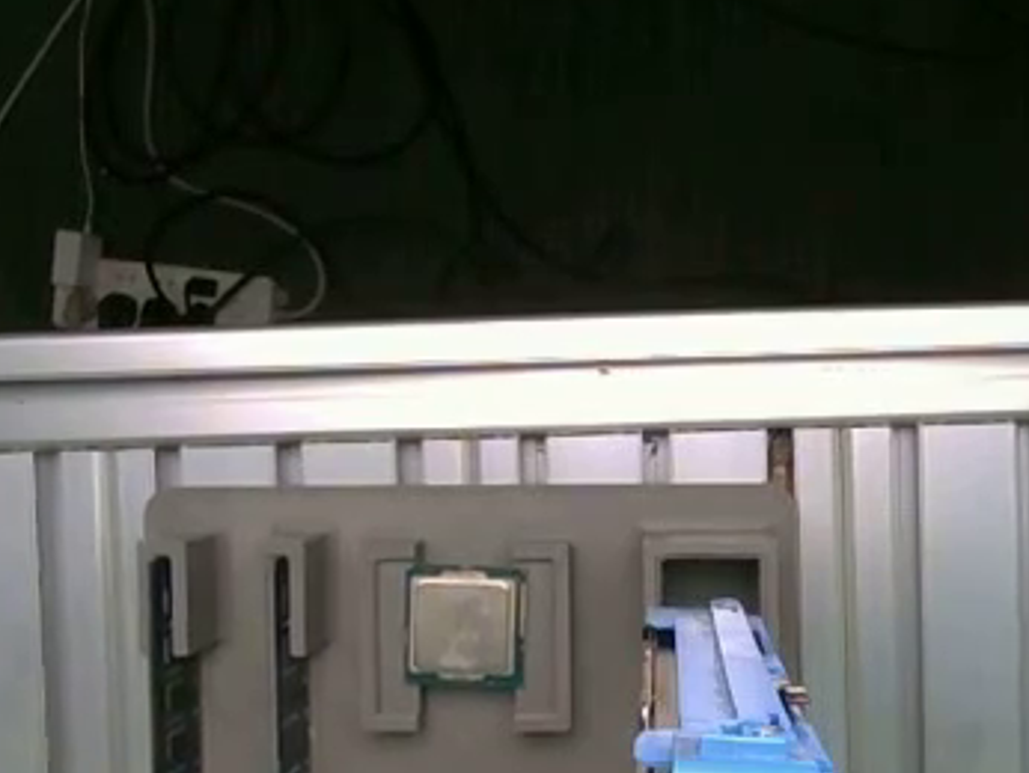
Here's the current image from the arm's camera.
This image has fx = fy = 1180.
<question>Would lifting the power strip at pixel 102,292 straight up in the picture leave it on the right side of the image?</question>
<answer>no</answer>
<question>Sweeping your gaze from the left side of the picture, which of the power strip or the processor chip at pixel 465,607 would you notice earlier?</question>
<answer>the power strip</answer>
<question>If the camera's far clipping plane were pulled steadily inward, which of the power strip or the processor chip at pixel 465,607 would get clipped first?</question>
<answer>the power strip</answer>
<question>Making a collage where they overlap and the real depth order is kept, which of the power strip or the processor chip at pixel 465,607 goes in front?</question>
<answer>the processor chip</answer>
